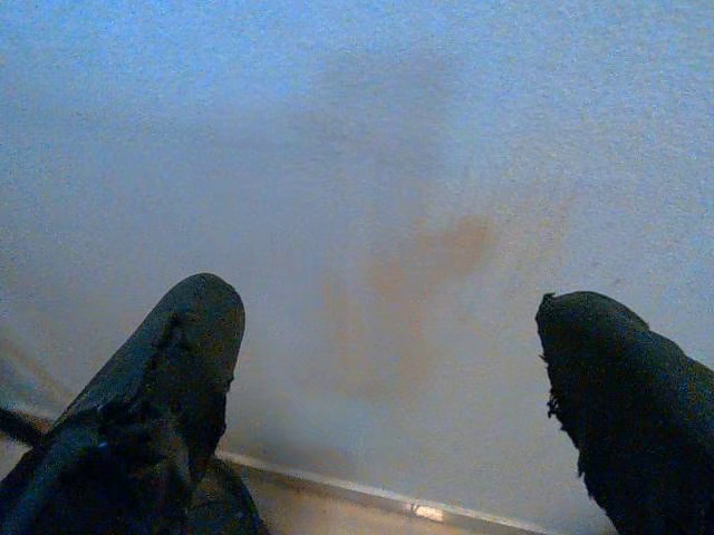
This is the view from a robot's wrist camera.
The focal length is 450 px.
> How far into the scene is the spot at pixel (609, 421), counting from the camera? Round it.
I'd say 7cm.
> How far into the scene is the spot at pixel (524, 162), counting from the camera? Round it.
I'd say 21cm.
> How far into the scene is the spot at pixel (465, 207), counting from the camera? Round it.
I'd say 23cm.
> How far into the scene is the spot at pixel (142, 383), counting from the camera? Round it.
I'd say 6cm.
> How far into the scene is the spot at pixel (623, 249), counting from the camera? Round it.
I'd say 23cm.
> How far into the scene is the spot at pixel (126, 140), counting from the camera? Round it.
I'd say 25cm.
